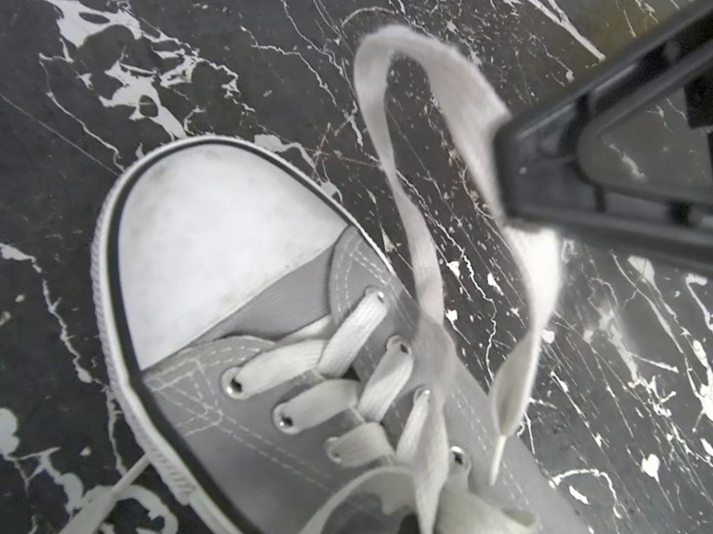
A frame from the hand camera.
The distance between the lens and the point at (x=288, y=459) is 111 millimeters.
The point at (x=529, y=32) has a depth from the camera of 257 millimeters.
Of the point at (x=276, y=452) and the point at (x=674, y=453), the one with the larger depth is the point at (x=674, y=453).
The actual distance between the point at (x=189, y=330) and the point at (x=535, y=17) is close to 271 millimeters.
